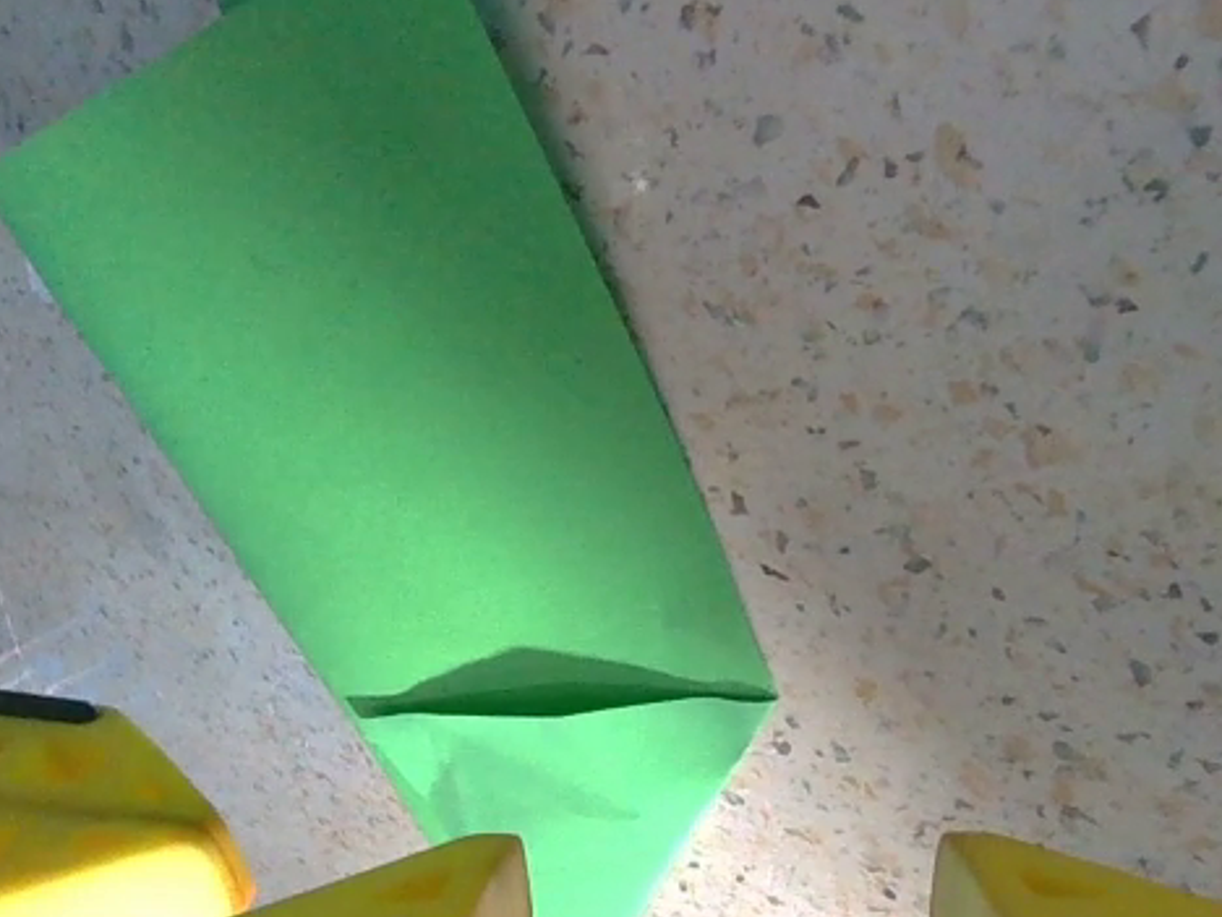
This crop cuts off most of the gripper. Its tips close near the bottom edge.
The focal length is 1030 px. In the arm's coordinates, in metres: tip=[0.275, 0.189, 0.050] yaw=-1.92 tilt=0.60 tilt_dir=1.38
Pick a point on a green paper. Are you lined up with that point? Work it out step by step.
Green paper: at (306, 233)
Spot straight below the gripper: (924, 640)
Gap right in the picture: about -0.086 m
Gap up in the picture: about 0.039 m
Picture right, in the arm's axes = (cos(yaw), sin(yaw)) = (cos(-1.92), sin(-1.92)) = (-0.342, -0.940)
Picture up, in the arm's axes = (-sin(yaw), cos(yaw)) = (0.940, -0.342)
Move = gap right * picture right + gap up * picture up = -0.086 * (-0.342, -0.940) + 0.039 * (0.940, -0.342) = (0.066, 0.068) m
Goal = tip + move = (0.275, 0.189) + (0.066, 0.068) = (0.341, 0.257) m
Length of the move = sqrt(0.066^2 + 0.068^2) = 0.095 m
Lined up (within 0.02 m)? 0.095 >= 0.02, so no
